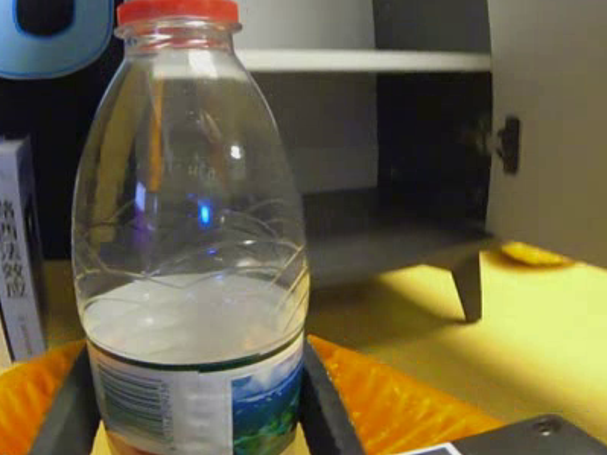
depth of the spot at (x=368, y=19)
A: 46.0 centimeters
B: 66.3 centimeters
Answer:
B
I'd like to know how much farther the spot at (x=364, y=162) is than the spot at (x=244, y=337) from where the camera is.
A: 59.8 centimeters
B: 28.5 centimeters
Answer:
A
Which object, the spot at (x=368, y=257) or the spot at (x=219, y=300), has more distance to the camera?
A: the spot at (x=368, y=257)
B: the spot at (x=219, y=300)
Answer:
A
